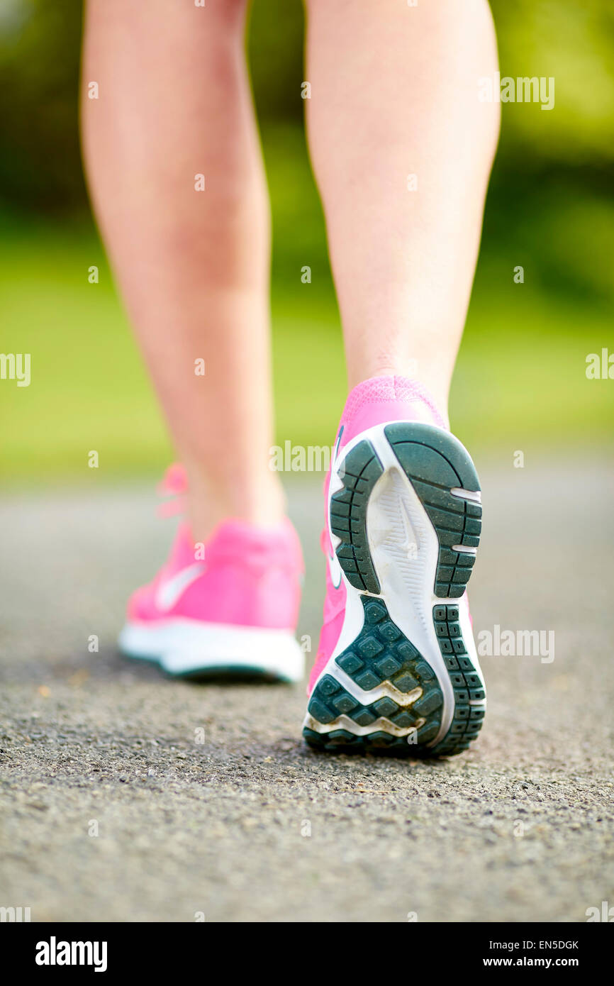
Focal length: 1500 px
Input: Judging by depth only, is the spot at (400,463) nearer to the viewer than the spot at (191,611)? Yes or no?
Output: Yes.
Input: Judging by depth only, is the spot at (252,562) nearer to the viewer than the pink running shoe at (398,581)? Yes or no?
Output: No.
Input: What's the z-distance of the spot at (451,32) from the camera? Tell me briefly.
Output: 90.7cm, roughly.
